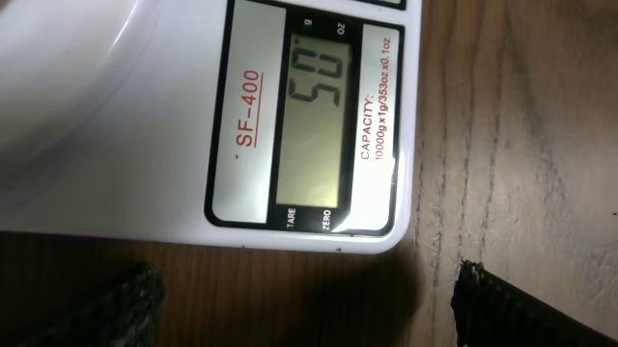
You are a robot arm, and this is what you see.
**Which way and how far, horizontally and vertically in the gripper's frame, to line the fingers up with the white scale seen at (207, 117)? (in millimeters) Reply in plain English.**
The alignment correction needed for the white scale seen at (207, 117) in the gripper's own frame is 29 millimetres left and 47 millimetres up.

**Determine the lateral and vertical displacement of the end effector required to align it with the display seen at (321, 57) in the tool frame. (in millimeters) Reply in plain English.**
4 millimetres right and 62 millimetres up should do it.

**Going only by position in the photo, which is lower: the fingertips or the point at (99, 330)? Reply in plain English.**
The point at (99, 330) is lower in the photo.

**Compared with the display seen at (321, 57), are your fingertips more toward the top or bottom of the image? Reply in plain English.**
The fingertips are closer to the bottom edge than the display seen at (321, 57).

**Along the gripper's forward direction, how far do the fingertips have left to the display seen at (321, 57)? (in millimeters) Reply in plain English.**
33 millimetres forward.

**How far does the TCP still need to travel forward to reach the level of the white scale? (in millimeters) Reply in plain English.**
The white scale: 17 millimetres.

